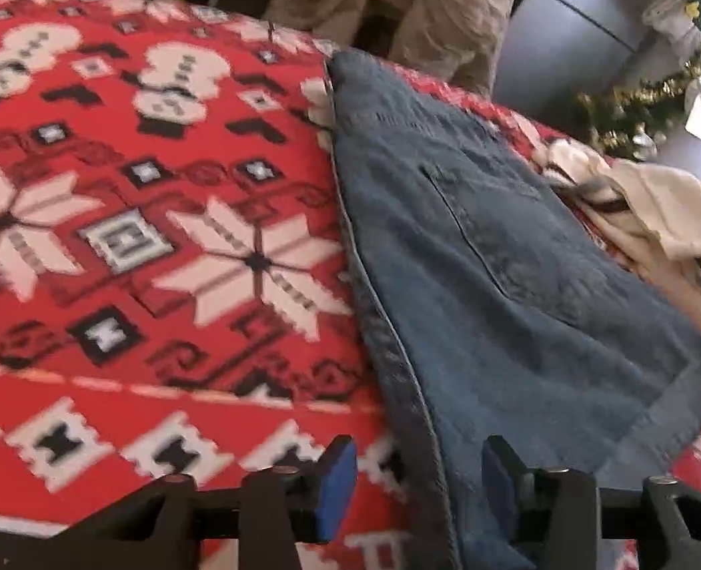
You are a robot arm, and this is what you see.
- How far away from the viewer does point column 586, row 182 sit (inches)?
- roughly 16.4 in
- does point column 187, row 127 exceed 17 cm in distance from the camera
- yes
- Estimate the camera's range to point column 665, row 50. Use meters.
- roughly 1.332 m
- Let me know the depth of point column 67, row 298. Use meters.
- roughly 0.183 m
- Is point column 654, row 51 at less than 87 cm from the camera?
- no
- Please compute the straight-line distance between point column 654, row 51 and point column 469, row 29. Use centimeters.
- roughly 97.1 cm
